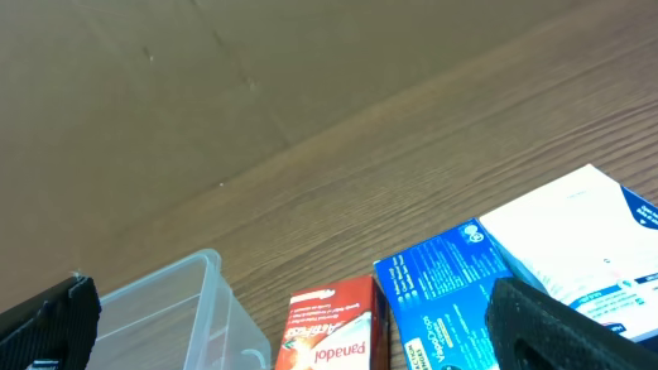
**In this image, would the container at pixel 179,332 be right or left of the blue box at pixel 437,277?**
Left

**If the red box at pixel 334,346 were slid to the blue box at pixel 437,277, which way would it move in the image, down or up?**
Up

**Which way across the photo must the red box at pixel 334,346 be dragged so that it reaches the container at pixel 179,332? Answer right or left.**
Left

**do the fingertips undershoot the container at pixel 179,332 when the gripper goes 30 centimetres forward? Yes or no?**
No

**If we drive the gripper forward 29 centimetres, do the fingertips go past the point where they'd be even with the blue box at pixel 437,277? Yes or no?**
Yes

